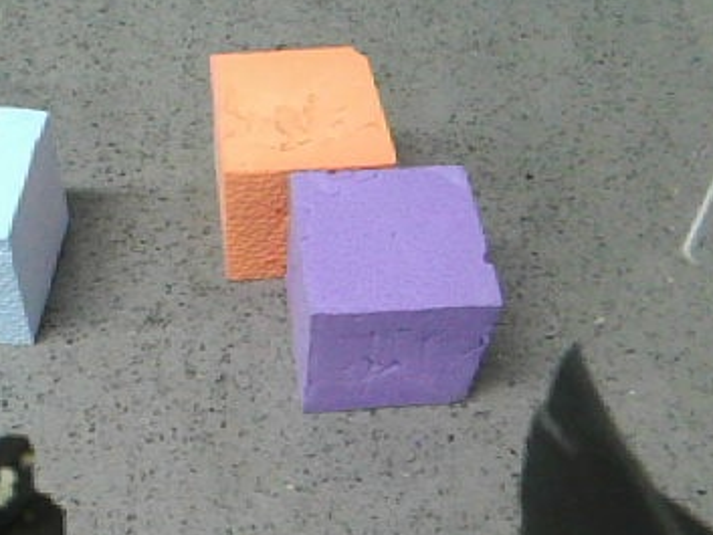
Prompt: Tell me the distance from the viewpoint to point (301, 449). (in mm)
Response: 334 millimeters

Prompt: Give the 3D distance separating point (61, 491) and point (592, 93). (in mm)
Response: 289 millimeters

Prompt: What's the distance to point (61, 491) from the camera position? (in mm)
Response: 317 millimeters

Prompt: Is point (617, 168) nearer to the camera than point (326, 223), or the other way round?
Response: point (326, 223)

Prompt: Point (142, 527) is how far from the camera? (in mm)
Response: 312 millimeters

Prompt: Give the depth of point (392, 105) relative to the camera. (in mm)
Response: 445 millimeters

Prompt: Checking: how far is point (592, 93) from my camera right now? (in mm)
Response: 460 millimeters

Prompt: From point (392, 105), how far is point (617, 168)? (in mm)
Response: 99 millimeters

